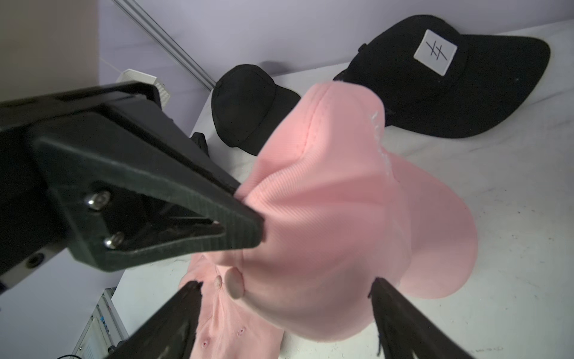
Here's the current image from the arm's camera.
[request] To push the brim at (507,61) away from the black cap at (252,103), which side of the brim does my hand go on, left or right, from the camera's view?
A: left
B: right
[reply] A
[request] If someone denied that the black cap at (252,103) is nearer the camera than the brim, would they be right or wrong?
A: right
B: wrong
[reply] A
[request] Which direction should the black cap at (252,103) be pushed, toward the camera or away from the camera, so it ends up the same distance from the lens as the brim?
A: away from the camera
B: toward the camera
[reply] B
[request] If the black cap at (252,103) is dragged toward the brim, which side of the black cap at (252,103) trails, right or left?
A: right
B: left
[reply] B
